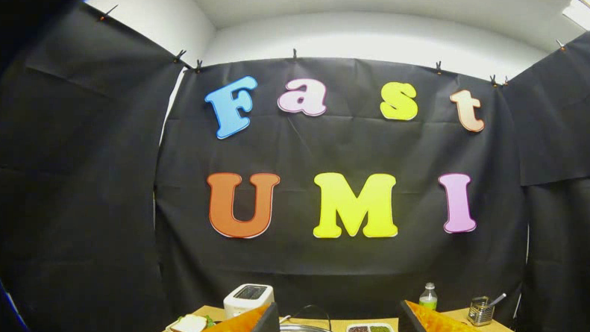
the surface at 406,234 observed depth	0.832 metres.
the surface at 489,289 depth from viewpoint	0.633 metres.
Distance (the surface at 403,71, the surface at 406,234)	0.974 metres.
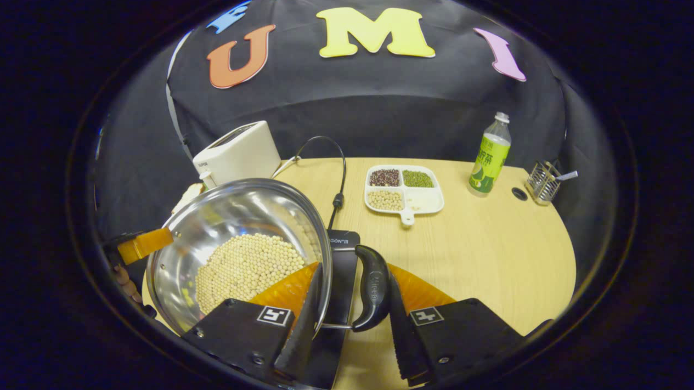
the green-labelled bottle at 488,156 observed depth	0.261 metres.
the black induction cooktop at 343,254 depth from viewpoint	0.198 metres.
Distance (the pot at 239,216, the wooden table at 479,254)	0.385 metres.
